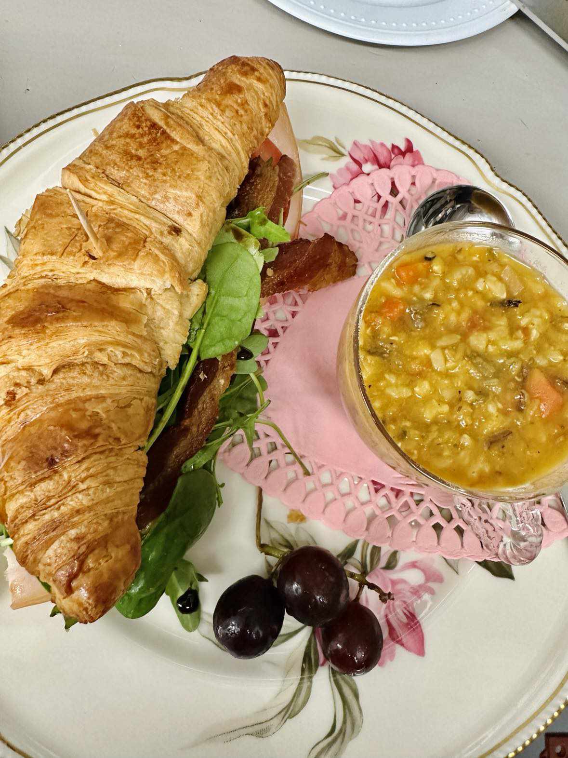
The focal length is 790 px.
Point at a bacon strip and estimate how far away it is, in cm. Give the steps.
Pixel: (183, 434)
Edge pixels: (138, 527), (233, 351)
Apparent size = √((233 − 138)² + (527 − 351)²) = 200 px
Real size ≈ 6.1 cm
Depth = focal length × real size ÷ apparent size = 790 × 6.1 ÷ 200 = 24.1 cm
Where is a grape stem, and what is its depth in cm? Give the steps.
Pixel: (283, 553)
Edge pixels: (257, 526), (391, 599)
Apparent size = √((391 − 257)² + (599 − 526)²) = 153 px
Real size ≈ 4.8 cm
Depth = focal length × real size ÷ apparent size = 790 × 4.8 ÷ 153 = 24.8 cm
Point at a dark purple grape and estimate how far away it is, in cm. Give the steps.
Pixel: (248, 617)
Edge pixels: (235, 657), (261, 577)
Apparent size = √((261 − 235)² + (657 − 577)²) = 84 px
Real size ≈ 2.5 cm
Depth = focal length × real size ÷ apparent size = 790 × 2.5 ÷ 84 = 23.5 cm
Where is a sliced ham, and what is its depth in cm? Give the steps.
Pixel: (22, 584)
Edge pixels: (4, 551), (35, 604)
Apparent size = √((35 − 4)² + (604 − 551)²) = 61 px
Real size ≈ 1.8 cm
Depth = focal length × real size ÷ apparent size = 790 × 1.8 ÷ 61 = 23.3 cm
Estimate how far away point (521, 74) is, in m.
0.327
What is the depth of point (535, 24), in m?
0.332
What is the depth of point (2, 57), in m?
0.311
